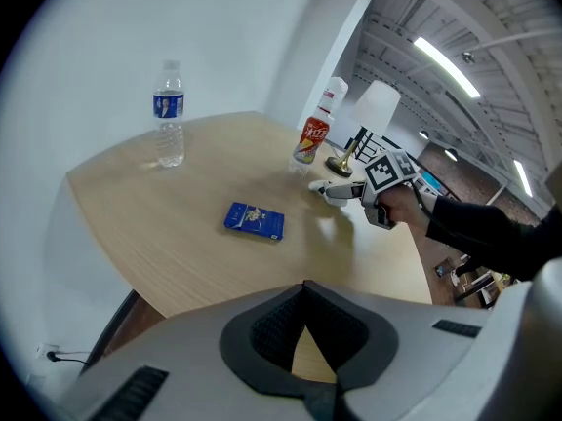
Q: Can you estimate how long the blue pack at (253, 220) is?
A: ~0.105 metres
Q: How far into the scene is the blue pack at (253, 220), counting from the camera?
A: ~0.255 metres
